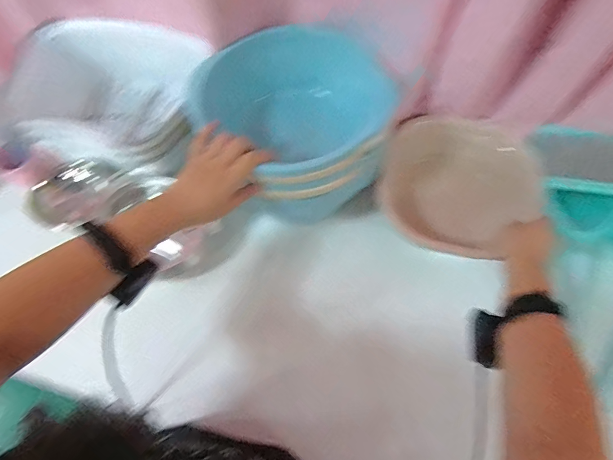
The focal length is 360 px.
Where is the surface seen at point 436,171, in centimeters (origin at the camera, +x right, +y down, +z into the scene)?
(23.4, -10.6, 64.5)

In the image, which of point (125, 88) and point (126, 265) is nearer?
point (126, 265)

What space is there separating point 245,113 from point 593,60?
0.50m

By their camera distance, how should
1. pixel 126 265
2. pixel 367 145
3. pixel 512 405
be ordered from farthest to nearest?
pixel 367 145, pixel 126 265, pixel 512 405

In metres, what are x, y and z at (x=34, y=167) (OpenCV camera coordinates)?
(-0.540, -0.125, 0.714)

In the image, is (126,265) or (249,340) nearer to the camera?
(126,265)

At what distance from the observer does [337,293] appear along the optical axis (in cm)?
61.3

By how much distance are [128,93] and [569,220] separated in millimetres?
884

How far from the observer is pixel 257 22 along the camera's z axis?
1.905ft

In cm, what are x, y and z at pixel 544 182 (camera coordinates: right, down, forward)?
(38.7, -7.7, 58.3)

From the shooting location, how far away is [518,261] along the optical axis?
524 millimetres

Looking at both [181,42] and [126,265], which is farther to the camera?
[181,42]

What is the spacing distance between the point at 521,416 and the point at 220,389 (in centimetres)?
41.2

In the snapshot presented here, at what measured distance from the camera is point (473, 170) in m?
0.64

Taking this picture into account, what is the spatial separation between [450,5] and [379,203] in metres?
0.30

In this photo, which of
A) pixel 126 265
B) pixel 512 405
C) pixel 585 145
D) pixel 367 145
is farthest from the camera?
pixel 585 145

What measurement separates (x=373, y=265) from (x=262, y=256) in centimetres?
19.6

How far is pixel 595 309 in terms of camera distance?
0.53 meters

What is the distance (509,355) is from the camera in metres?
0.40

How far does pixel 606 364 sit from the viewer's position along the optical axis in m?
0.49

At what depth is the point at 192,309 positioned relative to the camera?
23.54 inches

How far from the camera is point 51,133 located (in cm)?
68.1

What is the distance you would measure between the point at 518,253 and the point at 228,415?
1.646ft
